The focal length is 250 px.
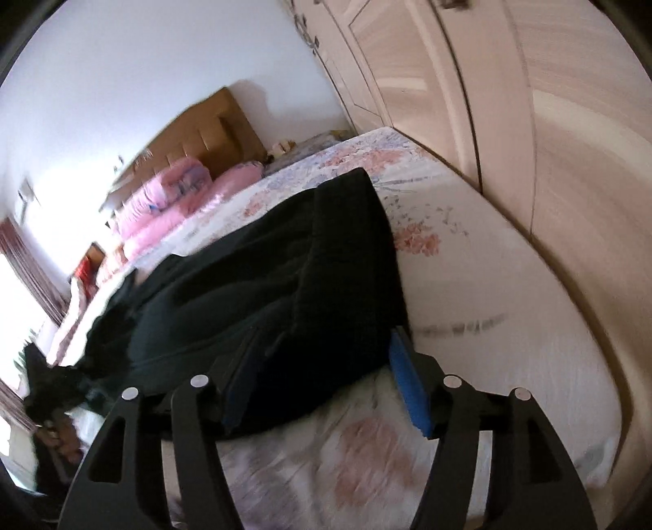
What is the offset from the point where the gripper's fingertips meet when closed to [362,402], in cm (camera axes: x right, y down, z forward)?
(2.0, 4.3, 0.7)

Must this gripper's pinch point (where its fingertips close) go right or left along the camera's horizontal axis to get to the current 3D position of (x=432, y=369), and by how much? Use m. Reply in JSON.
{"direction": "right", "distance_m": 0.036}

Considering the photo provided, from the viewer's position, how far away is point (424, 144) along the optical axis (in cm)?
33.4

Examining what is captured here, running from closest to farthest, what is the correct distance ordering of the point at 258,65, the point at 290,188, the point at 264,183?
the point at 290,188
the point at 264,183
the point at 258,65

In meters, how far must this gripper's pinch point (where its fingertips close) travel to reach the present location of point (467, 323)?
0.089

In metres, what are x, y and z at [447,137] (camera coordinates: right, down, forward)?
(0.140, -0.155, 0.240)

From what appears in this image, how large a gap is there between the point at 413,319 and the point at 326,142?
140.7 cm

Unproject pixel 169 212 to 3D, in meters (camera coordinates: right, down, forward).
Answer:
(-0.870, -0.316, 1.162)

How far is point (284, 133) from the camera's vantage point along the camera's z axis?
155.4 cm

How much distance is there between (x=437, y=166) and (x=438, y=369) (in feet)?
0.932

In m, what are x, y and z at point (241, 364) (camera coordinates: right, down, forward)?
(-0.031, 0.034, 0.083)

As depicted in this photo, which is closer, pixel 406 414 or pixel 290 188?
pixel 406 414

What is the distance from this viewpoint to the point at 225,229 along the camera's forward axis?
1.429 feet

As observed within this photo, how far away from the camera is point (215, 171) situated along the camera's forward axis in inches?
59.72

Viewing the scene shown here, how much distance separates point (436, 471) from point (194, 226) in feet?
2.198

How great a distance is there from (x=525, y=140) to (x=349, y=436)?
222 millimetres

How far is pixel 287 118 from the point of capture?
1.487m

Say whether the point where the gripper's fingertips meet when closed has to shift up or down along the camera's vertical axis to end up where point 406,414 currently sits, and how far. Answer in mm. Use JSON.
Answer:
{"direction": "down", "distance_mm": 45}

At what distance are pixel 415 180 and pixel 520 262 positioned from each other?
0.170 meters

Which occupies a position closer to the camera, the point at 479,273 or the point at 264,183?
the point at 479,273

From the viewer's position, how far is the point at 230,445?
14.3 centimetres

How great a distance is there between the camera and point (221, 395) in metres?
0.068

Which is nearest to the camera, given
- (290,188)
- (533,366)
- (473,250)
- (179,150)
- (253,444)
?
(533,366)

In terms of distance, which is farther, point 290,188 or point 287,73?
point 287,73

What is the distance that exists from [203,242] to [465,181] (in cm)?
45.6

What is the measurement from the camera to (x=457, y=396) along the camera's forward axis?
0.210 feet

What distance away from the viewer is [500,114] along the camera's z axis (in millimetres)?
126
